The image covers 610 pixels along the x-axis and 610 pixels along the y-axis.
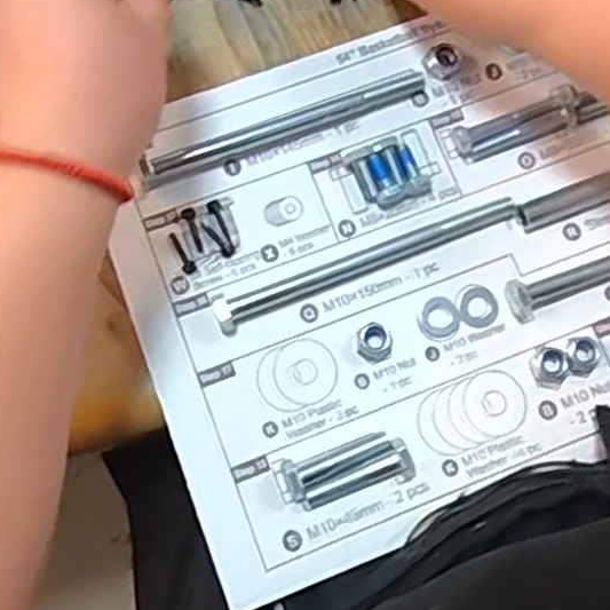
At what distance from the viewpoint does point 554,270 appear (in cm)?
37.4

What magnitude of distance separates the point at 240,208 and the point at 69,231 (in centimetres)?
11.3

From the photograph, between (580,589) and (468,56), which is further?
(468,56)

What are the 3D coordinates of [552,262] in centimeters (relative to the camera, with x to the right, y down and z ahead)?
(12.2, -2.1, 37.5)

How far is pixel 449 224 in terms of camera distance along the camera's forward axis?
37.6 cm

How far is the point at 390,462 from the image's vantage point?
0.347 m

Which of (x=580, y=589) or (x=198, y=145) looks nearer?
(x=580, y=589)

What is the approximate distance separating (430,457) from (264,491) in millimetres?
79

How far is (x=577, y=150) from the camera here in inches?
15.11

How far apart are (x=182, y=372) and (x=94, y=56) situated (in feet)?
0.508

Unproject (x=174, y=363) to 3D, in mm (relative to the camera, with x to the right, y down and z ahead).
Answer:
(-61, 27, 357)

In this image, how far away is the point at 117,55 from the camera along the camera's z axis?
0.872 feet

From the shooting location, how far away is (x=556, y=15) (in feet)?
1.010

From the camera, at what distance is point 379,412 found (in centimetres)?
36.1

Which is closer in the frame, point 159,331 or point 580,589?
point 580,589

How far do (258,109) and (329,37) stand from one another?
57 millimetres

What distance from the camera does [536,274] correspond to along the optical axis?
0.374 metres

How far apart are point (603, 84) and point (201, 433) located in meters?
0.233

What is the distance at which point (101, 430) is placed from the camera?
360 millimetres

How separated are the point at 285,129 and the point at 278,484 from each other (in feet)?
0.568

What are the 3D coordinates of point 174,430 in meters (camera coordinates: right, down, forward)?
(-0.060, 0.058, 0.352)
